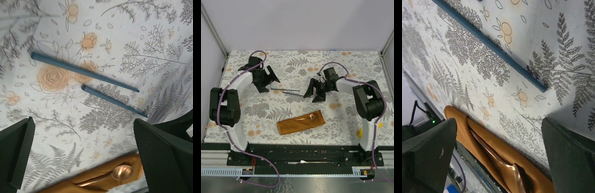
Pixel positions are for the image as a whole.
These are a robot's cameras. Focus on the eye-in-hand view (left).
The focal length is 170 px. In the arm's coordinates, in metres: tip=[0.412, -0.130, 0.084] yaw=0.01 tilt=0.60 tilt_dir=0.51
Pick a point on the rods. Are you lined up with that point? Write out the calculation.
Rods: at (82, 71)
Where the gripper would land if lowered vertically: (51, 84)
Offset right in the picture ≈ 0.040 m
Offset up in the picture ≈ 0.008 m
Picture right, in the arm's axes = (cos(yaw), sin(yaw)) = (cos(0.01), sin(0.01)) = (1.000, 0.010)
Picture up, in the arm's axes = (-sin(yaw), cos(yaw)) = (-0.010, 1.000)
Move = offset right · picture right + offset up · picture up = 0.040 · (1.000, 0.010) + 0.008 · (-0.010, 1.000) = (0.040, 0.008) m
Target = tip + move = (0.412, -0.130) + (0.040, 0.008) = (0.452, -0.122) m
Distance to move = √(0.040² + 0.008²) = 0.041 m
Lined up (within 0.02 m)? 0.041 ≥ 0.02, so no
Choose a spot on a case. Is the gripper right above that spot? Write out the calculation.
Case: at (104, 183)
Where the gripper would land if lowered vertically: (51, 84)
Offset right in the picture ≈ 0.090 m
Offset up in the picture ≈ -0.277 m
Picture right, in the arm's axes = (cos(yaw), sin(yaw)) = (cos(0.01), sin(0.01)) = (1.000, 0.010)
Picture up, in the arm's axes = (-sin(yaw), cos(yaw)) = (-0.010, 1.000)
Move = offset right · picture right + offset up · picture up = 0.090 · (1.000, 0.010) + (-0.277) · (-0.010, 1.000) = (0.093, -0.276) m
Target = tip + move = (0.412, -0.130) + (0.093, -0.276) = (0.505, -0.406) m
Distance to move = √(0.093² + (-0.276)²) = 0.291 m
Lined up (within 0.02 m)? 0.291 ≥ 0.02, so no
